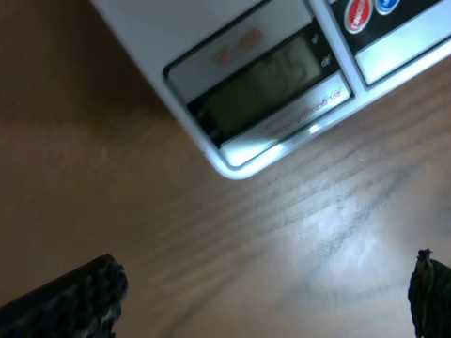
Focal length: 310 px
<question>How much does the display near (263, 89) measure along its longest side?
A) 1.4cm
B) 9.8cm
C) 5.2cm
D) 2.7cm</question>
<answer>C</answer>
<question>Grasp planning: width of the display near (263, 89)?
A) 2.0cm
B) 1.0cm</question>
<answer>A</answer>
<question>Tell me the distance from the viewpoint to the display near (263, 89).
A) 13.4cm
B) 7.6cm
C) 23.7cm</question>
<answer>A</answer>
